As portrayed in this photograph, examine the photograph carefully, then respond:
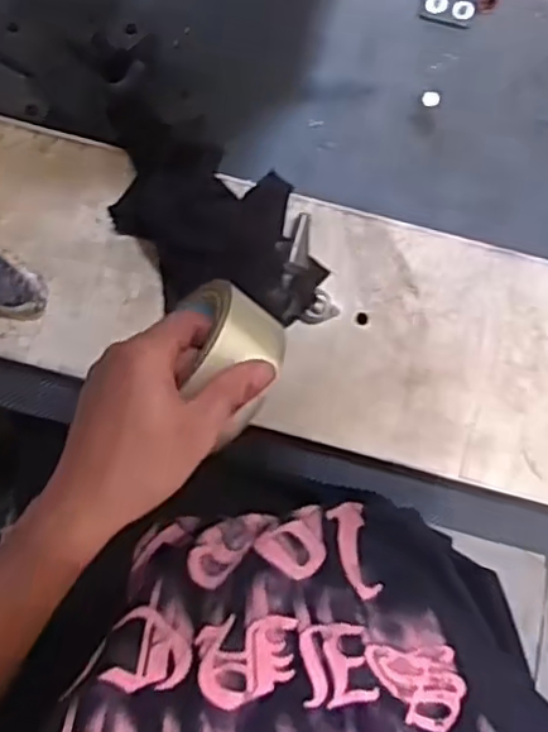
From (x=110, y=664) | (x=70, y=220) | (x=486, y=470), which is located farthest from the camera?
(x=486, y=470)

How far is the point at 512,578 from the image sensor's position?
160.2 centimetres

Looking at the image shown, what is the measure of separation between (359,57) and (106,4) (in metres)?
0.253

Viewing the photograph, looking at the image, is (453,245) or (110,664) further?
(453,245)

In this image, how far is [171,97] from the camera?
645 millimetres

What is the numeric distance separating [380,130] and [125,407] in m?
0.429

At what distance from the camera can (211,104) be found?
2.147 feet

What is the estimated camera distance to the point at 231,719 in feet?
1.165

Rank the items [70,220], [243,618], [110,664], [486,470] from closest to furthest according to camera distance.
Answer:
[110,664], [243,618], [70,220], [486,470]

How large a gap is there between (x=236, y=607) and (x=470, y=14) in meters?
0.569

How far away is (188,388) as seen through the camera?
42.4 cm

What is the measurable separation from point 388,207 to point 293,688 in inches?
17.68

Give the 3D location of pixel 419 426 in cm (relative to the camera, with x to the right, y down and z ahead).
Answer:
(12.8, 4.4, 70.3)

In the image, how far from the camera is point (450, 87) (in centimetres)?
68.2

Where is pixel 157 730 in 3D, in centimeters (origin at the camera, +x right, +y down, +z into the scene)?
(-5.0, 14.2, 33.9)

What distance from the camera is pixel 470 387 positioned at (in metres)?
0.699

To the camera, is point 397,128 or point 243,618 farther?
point 397,128

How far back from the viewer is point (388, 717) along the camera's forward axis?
362 mm

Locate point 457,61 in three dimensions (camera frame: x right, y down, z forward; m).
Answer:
(0.180, -0.297, 0.679)

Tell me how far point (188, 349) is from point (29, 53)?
38.4 cm

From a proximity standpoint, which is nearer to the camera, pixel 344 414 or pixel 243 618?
pixel 243 618

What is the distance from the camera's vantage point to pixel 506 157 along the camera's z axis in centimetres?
69.8

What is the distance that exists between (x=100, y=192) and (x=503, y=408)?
411 mm
